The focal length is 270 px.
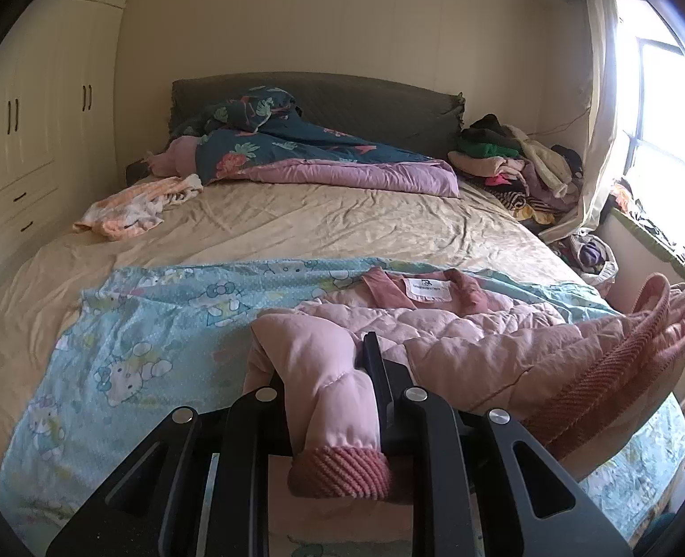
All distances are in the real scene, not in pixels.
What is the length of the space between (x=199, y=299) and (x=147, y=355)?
5.28 inches

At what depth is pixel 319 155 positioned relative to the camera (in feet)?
3.52

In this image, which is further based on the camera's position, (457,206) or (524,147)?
(524,147)

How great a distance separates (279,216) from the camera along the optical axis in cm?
78.4

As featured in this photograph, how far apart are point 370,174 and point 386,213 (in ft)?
1.04

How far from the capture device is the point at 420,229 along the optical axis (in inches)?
32.00

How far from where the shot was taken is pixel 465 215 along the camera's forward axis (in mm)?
1000

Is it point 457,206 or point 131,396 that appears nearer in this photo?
point 131,396

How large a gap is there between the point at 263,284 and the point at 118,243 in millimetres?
503

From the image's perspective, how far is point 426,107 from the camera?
1630 mm

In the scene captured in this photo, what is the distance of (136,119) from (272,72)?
1.20 metres

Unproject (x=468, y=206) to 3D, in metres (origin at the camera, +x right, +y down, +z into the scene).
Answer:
(0.559, -0.318, 1.102)

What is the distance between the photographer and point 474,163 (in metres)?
1.53

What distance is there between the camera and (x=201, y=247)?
59.0 centimetres

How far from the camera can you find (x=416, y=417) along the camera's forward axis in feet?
0.23

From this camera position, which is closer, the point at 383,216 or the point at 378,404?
the point at 378,404

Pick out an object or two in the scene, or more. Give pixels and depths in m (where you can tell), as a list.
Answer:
- bed [340, 225]: 0.759 m
- blue sheet [162, 332]: 0.348 m
- pink jacket [451, 336]

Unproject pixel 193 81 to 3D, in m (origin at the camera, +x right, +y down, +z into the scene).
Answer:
(-1.065, -1.415, 1.371)
